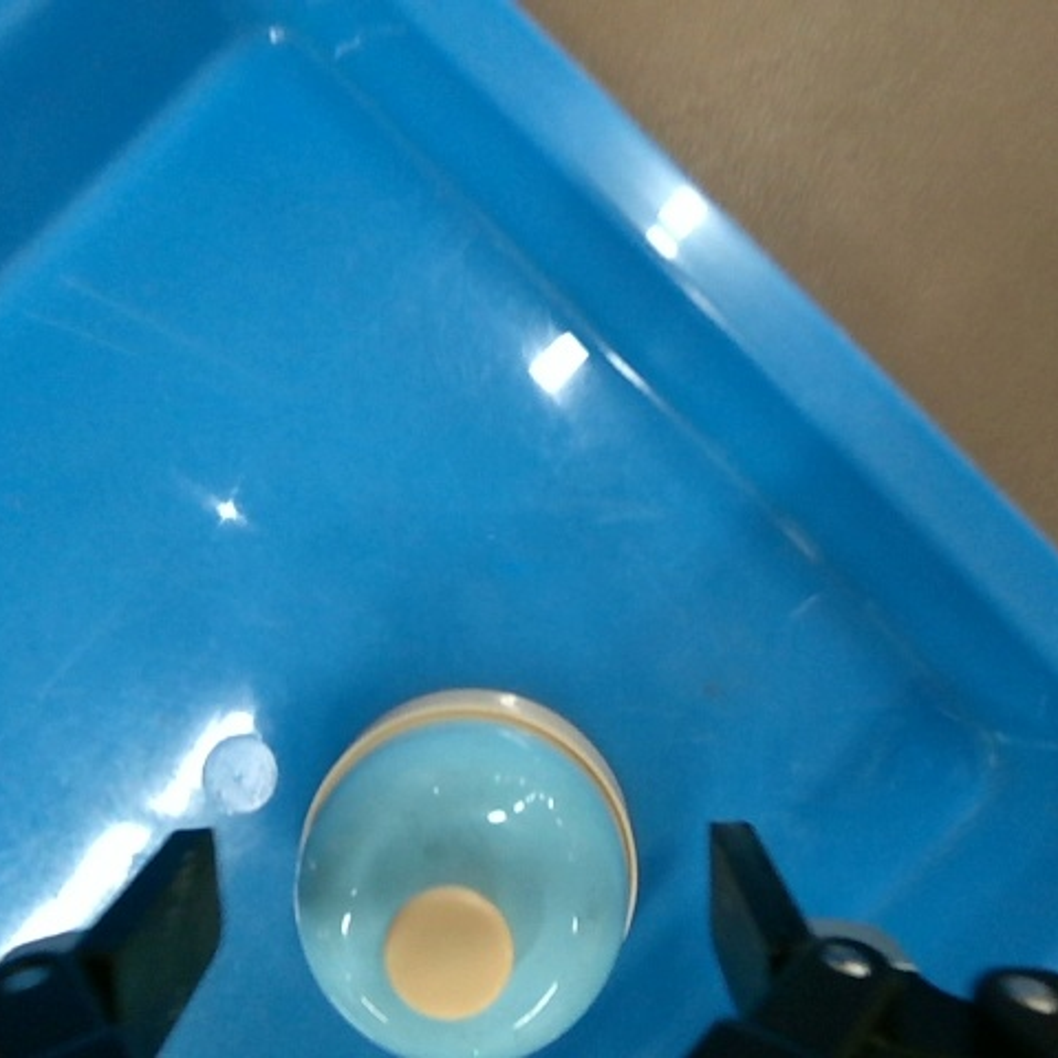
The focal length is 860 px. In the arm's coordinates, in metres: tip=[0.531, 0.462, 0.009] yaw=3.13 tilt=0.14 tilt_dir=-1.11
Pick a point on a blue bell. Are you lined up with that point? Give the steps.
Blue bell: at (466, 880)
Where the gripper would land: (464, 842)
Error right in the image ≈ 0.004 m
Error up in the image ≈ 0.003 m
Image right, in the arm's axes = (cos(yaw), sin(yaw)) = (cos(3.13), sin(3.13)) = (-1.000, 0.012)
Image up, in the arm's axes = (-sin(yaw), cos(yaw)) = (-0.012, -1.000)
Move = error right × image right + error up × image up = 0.004 × (-1.000, 0.012) + 0.003 × (-0.012, -1.000) = (-0.004, -0.003) m
Target = tip + move = (0.531, 0.462) + (-0.004, -0.003) = (0.527, 0.459) m
Distance to move = √((-0.004)² + (-0.003)²) = 0.005 m
Lined up (within 0.02 m)? 0.005 < 0.02, so yes
